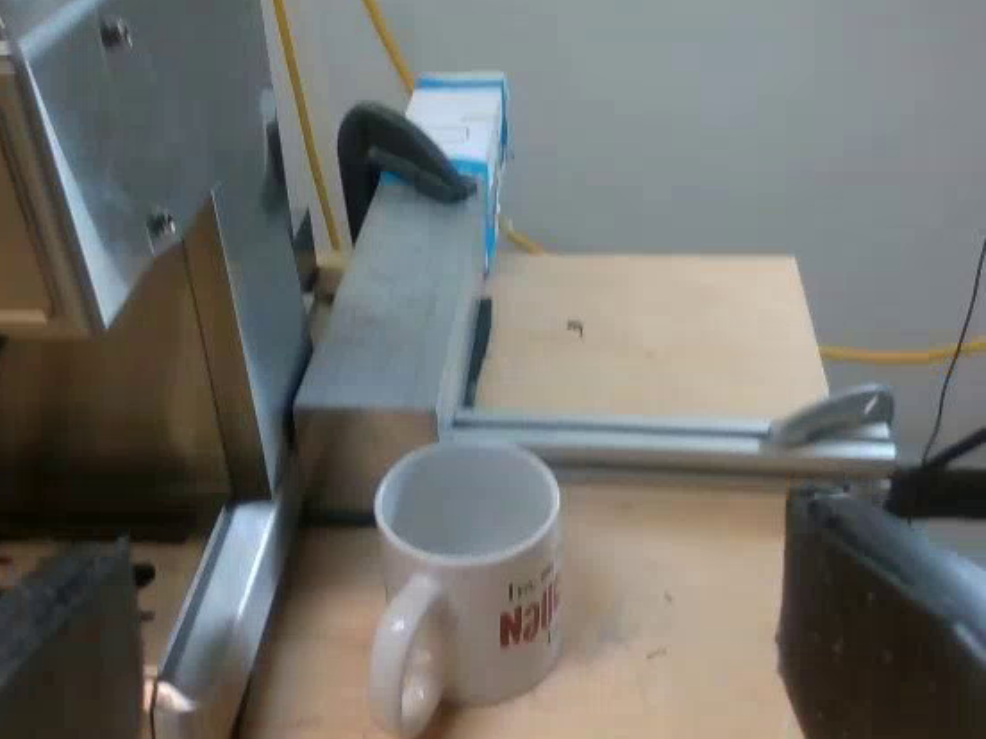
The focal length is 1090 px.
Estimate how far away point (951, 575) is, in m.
0.085
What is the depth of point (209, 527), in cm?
52.7
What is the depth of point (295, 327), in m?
0.587
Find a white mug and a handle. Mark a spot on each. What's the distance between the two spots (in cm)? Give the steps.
White mug: pixel (468, 514), depth ≈ 52.1 cm
Handle: pixel (408, 666), depth ≈ 48.1 cm
Gap in the image plane ≈ 6.6 cm
Depth gap = 52.1 - 48.1 = 4.0 cm
Total distance = sqrt(gap in the image plane^2 + depth gap^2) = sqrt(6.6^2 + 4.0^2) = 7.7 cm
